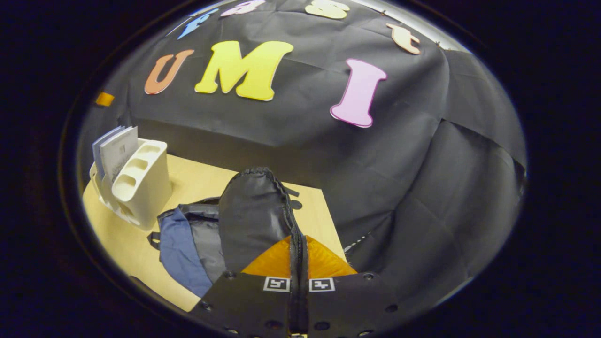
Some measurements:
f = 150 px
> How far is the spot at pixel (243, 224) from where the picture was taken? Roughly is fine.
~16 cm.
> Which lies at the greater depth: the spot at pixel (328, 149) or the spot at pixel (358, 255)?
The spot at pixel (358, 255).
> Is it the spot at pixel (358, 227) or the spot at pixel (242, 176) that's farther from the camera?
The spot at pixel (358, 227).
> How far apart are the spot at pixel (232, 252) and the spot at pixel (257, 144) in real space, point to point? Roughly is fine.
~52 cm.
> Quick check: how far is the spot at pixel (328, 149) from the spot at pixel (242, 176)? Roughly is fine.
~48 cm.
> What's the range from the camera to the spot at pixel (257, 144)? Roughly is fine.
~58 cm.
